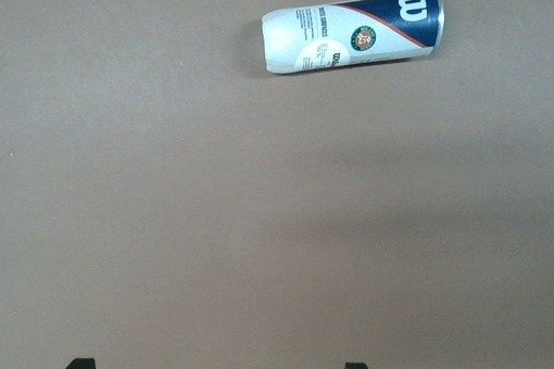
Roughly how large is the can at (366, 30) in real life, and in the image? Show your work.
True size: about 21.1 cm
Opposite edges: (264, 44), (443, 20)
Size in the image = sqrt((443 - 264)^2 + (44 - 20)^2) = 181 px
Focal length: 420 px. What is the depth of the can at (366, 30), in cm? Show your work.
Distance from the camera = focal length * true size / size in the image = 420 * 21.1 / 181 = 49.0 cm
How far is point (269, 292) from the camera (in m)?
0.658
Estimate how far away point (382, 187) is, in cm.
61.3
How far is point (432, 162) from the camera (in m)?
0.601
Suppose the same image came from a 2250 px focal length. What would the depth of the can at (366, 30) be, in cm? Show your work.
Distance from the camera = focal length * true size / size in the image = 2250 * 21.1 / 181 = 262.3 cm
